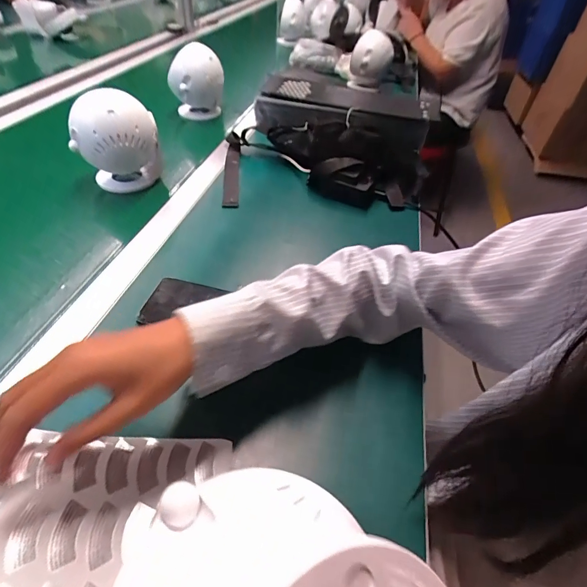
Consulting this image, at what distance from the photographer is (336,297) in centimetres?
32.7

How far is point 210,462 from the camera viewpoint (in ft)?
0.971

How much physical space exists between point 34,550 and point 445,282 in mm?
330

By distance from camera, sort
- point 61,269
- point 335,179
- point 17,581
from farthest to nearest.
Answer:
point 335,179 > point 61,269 > point 17,581

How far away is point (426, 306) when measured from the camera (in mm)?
322

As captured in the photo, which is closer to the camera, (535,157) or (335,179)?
(335,179)

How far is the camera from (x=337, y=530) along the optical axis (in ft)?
0.558

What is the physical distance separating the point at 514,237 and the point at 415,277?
80 millimetres

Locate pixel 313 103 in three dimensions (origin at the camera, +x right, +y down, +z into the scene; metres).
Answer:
(0.041, -0.391, 0.750)

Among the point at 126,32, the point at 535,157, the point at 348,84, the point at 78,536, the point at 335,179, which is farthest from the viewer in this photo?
the point at 535,157

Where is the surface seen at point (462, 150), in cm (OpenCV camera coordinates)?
(72.1, -61.2, 155.6)

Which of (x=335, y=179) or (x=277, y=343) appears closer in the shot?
(x=277, y=343)

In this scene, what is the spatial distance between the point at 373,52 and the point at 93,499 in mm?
1105

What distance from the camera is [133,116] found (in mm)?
521

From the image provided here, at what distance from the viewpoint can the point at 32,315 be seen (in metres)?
0.398

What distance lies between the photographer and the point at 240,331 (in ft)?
0.894

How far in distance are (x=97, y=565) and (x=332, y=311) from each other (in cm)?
24.2

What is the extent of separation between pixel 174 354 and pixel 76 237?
0.354m

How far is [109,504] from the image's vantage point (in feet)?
0.830

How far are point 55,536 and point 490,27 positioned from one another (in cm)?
169.2

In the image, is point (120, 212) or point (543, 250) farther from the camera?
point (120, 212)

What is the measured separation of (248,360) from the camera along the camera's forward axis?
28.9 cm

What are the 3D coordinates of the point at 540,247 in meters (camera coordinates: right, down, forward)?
(0.165, -0.031, 0.243)
